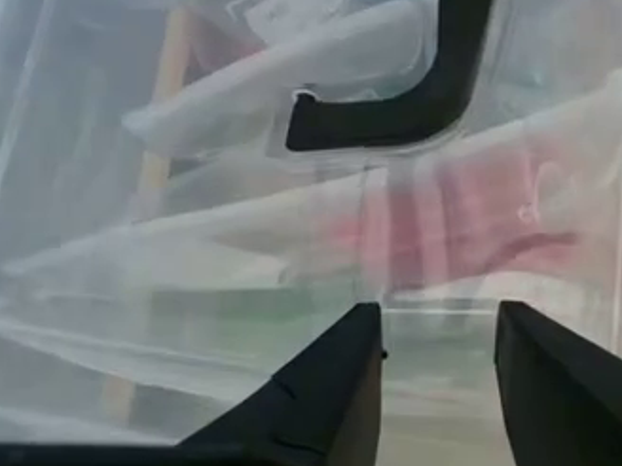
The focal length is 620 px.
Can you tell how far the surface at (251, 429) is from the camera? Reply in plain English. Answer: The range from the camera to the surface at (251, 429) is 6.6 centimeters.
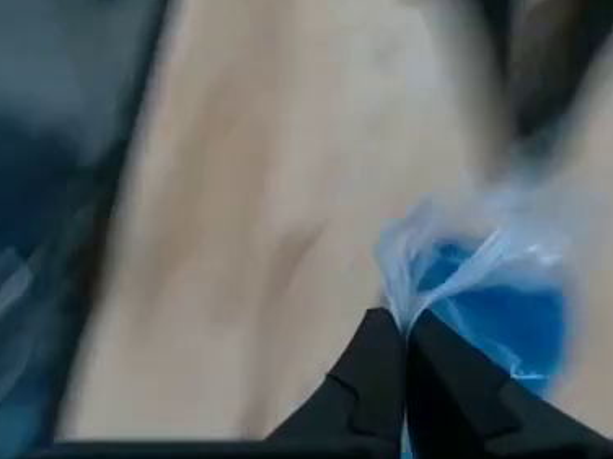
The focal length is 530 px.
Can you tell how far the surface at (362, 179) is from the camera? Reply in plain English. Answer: The range from the camera to the surface at (362, 179) is 38.0 centimeters.
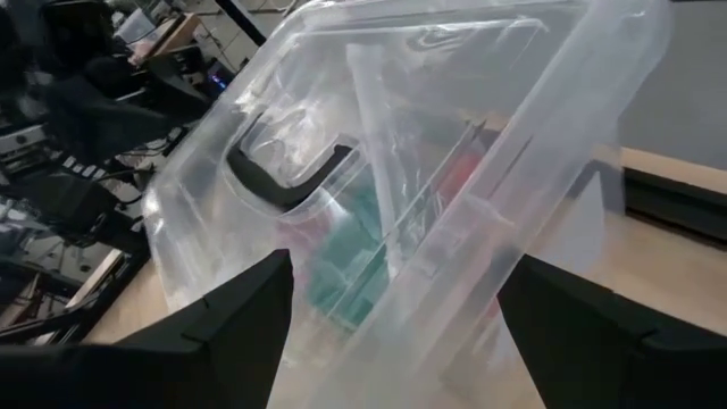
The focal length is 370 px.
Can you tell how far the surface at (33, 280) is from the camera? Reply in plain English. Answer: The range from the camera to the surface at (33, 280) is 158.5 centimeters.
